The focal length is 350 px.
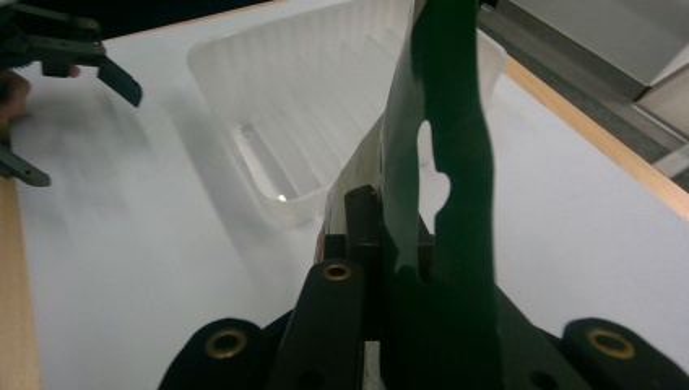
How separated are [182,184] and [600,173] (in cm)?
39.5

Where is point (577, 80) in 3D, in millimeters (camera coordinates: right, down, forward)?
(983, -481, 1475)

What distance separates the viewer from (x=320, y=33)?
12.74 inches

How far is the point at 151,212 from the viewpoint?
29.2 centimetres

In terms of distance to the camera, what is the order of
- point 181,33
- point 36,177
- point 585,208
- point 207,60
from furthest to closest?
point 181,33, point 585,208, point 207,60, point 36,177

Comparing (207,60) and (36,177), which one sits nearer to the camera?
(36,177)

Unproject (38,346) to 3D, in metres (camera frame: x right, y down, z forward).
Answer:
(-0.203, 0.101, 0.233)

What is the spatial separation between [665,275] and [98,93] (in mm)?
549

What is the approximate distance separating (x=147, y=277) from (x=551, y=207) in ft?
1.128

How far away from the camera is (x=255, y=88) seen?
1.068ft

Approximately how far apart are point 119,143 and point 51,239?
0.331ft

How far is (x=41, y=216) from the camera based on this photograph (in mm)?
283

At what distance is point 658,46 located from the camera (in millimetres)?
1262

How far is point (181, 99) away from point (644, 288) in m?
0.452

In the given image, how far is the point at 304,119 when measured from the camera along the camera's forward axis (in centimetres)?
35.1

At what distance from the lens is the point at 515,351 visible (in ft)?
0.177

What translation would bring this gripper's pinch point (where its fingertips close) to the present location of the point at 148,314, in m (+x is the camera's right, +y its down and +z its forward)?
(-0.147, 0.078, 0.136)

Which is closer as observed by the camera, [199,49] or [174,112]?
[199,49]

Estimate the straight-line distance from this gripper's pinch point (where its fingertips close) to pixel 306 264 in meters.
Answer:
0.173

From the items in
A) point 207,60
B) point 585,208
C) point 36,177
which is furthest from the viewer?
point 585,208

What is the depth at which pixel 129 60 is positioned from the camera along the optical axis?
39.1 cm

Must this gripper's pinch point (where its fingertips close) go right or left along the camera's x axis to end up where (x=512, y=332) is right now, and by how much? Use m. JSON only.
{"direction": "right", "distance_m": 0.019}

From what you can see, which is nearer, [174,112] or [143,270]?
[143,270]

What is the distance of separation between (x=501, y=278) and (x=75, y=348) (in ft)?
1.014

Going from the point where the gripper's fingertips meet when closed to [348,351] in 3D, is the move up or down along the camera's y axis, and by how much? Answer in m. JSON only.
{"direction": "down", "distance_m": 0.017}

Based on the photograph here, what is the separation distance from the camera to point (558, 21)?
4.864ft

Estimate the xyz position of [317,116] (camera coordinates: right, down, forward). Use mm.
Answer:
(-26, -78, 353)
